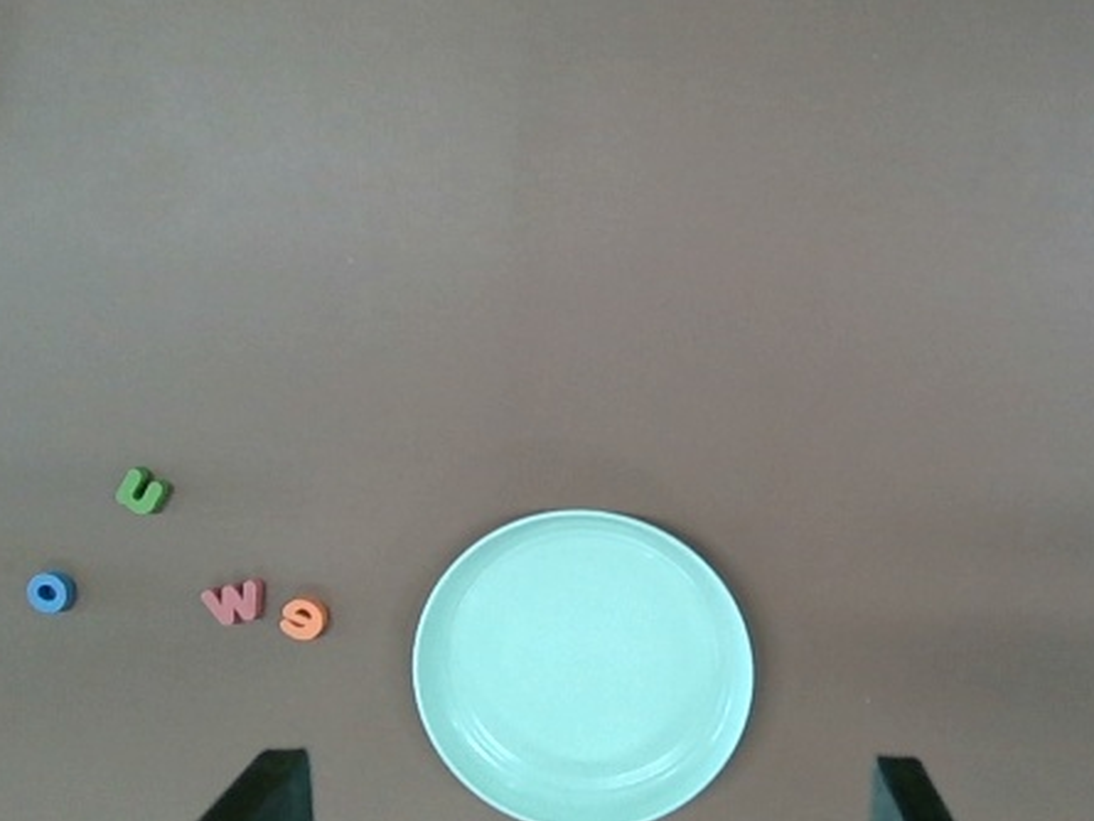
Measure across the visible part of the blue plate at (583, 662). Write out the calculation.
True span: about 19.7 cm
Opposite edges: (414, 672), (751, 672)
Span in pixels = 751 - 414 = 337 px
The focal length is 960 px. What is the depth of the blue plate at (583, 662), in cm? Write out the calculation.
Distance = focal length * true span / span in pixels = 960 * 19.7 / 337 = 56.1 cm
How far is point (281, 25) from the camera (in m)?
0.53
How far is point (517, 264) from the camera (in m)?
0.54
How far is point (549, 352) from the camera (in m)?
0.55
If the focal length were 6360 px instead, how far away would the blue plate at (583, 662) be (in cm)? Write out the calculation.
Distance = focal length * true span / span in pixels = 6360 * 19.7 / 337 = 371.8 cm
